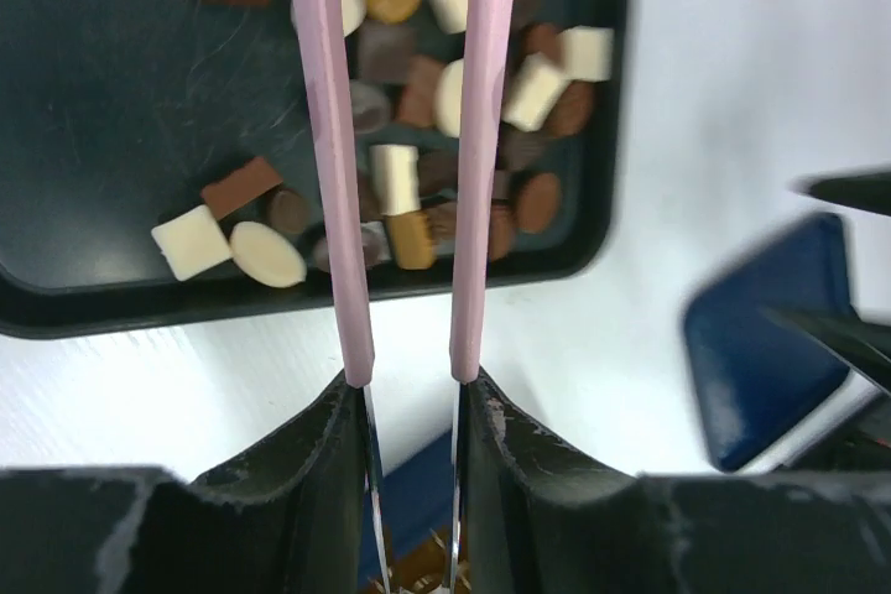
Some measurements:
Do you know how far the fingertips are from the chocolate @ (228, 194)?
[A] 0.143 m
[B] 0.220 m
A
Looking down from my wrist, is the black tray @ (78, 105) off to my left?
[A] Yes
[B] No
A
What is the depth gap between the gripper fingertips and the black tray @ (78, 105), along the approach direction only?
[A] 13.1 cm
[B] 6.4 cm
A
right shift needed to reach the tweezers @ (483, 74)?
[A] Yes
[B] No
A
